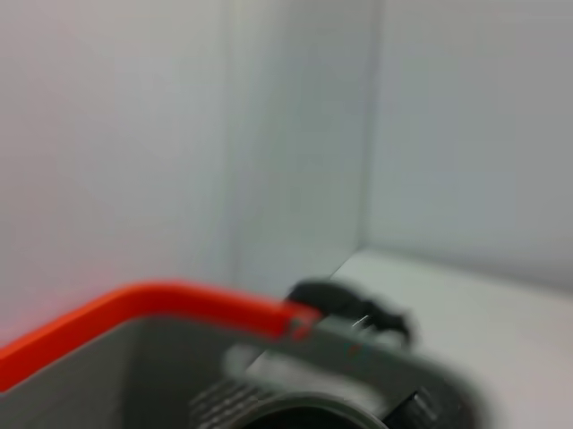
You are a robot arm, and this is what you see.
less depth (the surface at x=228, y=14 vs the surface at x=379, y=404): surface at x=379, y=404
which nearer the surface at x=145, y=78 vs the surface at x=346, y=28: surface at x=145, y=78
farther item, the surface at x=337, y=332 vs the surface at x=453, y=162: surface at x=453, y=162
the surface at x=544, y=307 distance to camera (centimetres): 78.7
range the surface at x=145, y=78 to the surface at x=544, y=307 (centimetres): 65.3
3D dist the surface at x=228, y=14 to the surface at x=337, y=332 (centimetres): 30.7
